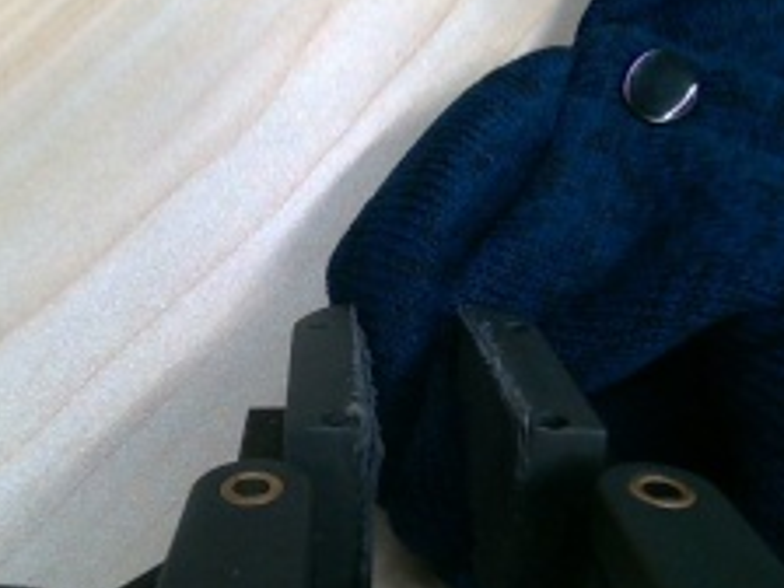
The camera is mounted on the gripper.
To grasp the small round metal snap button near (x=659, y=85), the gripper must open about 1.1 centimeters.
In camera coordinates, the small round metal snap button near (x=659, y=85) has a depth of 11.3 centimeters.
